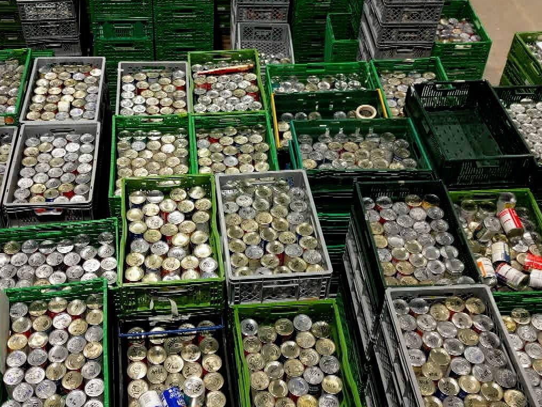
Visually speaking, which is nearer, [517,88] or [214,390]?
[214,390]

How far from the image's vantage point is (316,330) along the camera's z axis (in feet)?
12.0

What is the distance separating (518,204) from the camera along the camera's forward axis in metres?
4.35

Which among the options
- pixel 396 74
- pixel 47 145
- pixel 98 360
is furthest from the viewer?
pixel 396 74

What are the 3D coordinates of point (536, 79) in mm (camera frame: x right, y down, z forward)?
(2509, -1180, 6207)

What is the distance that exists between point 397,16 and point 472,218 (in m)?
2.71

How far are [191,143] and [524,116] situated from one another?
2.63 metres

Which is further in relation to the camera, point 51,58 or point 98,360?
point 51,58

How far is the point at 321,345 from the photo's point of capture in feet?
11.8

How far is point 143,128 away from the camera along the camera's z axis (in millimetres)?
4818

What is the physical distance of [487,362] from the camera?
3.42m

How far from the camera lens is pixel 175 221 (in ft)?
13.3

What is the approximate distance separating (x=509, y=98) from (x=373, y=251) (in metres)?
2.41

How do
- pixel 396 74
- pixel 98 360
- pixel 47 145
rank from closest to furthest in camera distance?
pixel 98 360, pixel 47 145, pixel 396 74

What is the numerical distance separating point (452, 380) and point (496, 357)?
0.29 m

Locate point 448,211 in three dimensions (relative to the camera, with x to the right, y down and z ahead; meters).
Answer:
(1.10, 0.05, 4.06)

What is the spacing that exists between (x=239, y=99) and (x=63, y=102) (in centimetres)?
145

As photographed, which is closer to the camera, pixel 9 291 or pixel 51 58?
pixel 9 291

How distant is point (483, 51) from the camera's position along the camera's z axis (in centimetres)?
661

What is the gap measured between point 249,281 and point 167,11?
12.4 feet

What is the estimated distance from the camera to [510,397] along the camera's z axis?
327 centimetres

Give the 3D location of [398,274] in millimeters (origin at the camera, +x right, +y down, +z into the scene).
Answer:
(739, 415, 3819)

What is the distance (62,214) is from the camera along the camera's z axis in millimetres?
4219
